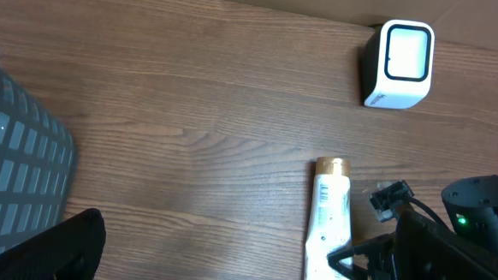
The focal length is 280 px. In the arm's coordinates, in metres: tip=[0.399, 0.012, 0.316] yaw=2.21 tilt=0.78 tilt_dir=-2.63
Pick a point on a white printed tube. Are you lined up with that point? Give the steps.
White printed tube: pixel (329, 232)
Spot straight below the gripper: (217, 218)
Offset right in the picture ~ 0.154 m
Offset up in the picture ~ -0.017 m
Picture right, in the arm's axes = (cos(yaw), sin(yaw)) = (cos(2.21), sin(2.21)) = (-0.597, 0.803)
Picture up, in the arm's axes = (-sin(yaw), cos(yaw)) = (-0.803, -0.597)
Move = offset right * picture right + offset up * picture up = 0.154 * (-0.597, 0.803) + (-0.017) * (-0.803, -0.597) = (-0.078, 0.134) m
Goal = tip + move = (0.399, 0.012) + (-0.078, 0.134) = (0.321, 0.146) m
Distance to move = sqrt((-0.078)**2 + 0.134**2) = 0.155 m
Lined up (within 0.02 m)? 0.155 >= 0.02, so no
